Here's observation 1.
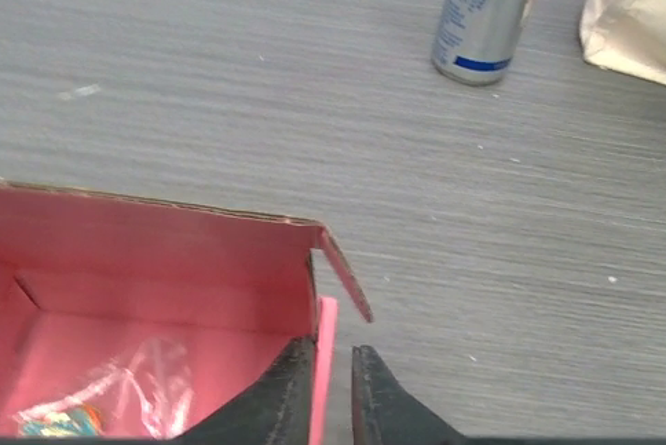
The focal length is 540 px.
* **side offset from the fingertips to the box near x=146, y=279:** 6.2 centimeters left
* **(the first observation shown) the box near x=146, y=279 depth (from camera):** 18.1 centimeters
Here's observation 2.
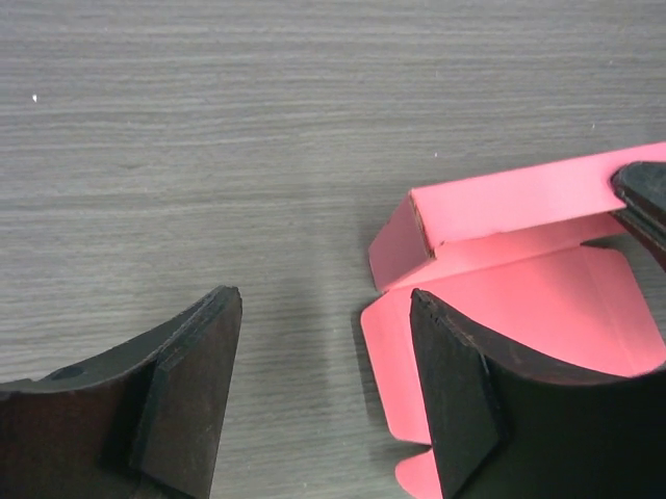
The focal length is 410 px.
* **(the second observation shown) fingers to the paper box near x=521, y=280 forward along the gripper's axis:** 4.6 centimeters
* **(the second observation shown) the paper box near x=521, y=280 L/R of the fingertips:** Right
